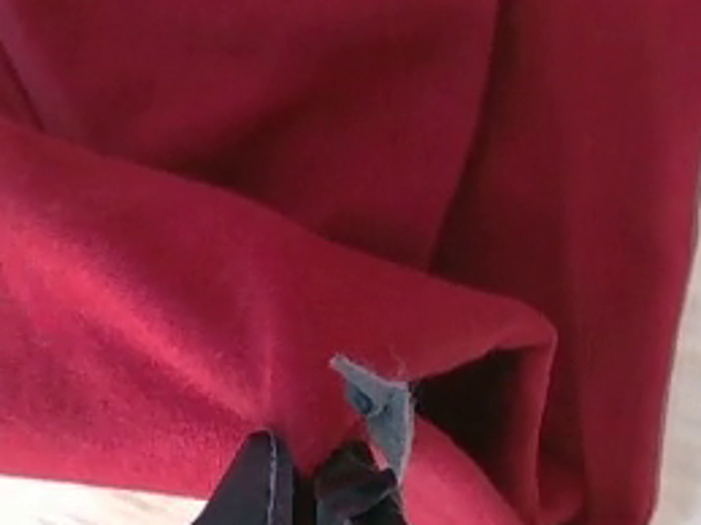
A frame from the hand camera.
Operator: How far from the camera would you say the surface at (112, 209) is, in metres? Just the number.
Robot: 0.187
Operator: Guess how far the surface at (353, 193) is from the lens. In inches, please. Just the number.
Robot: 9.9
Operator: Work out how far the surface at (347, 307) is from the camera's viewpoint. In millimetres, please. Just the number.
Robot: 168
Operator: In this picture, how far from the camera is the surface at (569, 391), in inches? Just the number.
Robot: 9.6
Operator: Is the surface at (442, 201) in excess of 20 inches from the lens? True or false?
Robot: False.
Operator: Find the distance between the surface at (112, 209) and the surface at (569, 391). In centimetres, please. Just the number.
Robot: 11.5
